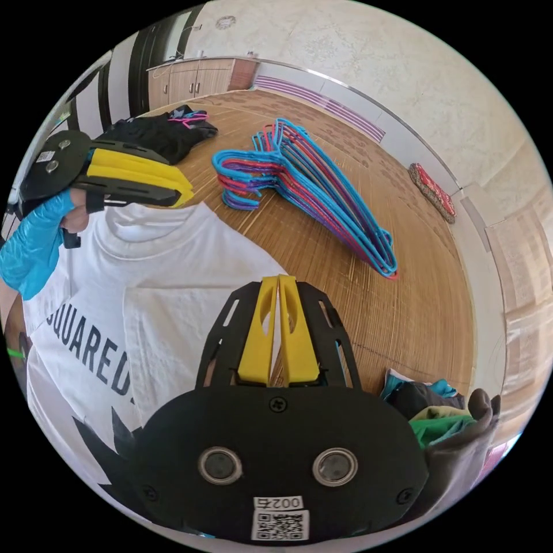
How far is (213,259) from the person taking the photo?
0.196 m

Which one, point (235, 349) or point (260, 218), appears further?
point (260, 218)

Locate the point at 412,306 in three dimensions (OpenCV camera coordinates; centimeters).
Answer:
(32.7, 6.3, 31.2)

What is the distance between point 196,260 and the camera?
18.9cm

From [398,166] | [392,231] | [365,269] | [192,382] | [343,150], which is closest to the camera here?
[192,382]

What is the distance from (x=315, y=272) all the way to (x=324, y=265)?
25 mm

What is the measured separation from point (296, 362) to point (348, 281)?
234 millimetres

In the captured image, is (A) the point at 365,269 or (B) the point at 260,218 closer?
(B) the point at 260,218

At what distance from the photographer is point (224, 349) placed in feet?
0.219

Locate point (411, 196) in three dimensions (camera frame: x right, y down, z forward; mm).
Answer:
(763, -480, 661)

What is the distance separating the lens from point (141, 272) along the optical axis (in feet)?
0.528

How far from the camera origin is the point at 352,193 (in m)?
0.249

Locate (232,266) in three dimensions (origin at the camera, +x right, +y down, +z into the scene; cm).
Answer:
(-5.8, -1.7, 20.0)

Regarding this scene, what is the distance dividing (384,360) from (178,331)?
32.7cm

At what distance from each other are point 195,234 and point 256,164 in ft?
0.450

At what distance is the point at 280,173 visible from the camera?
0.781 ft

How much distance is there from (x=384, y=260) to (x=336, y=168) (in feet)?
0.629

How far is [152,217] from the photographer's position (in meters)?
0.188

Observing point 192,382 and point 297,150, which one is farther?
point 297,150

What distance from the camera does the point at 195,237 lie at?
0.649 ft

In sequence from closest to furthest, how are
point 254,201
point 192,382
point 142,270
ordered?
point 192,382 → point 142,270 → point 254,201

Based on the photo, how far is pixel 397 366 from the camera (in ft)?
0.791

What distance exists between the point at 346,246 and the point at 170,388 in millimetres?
352
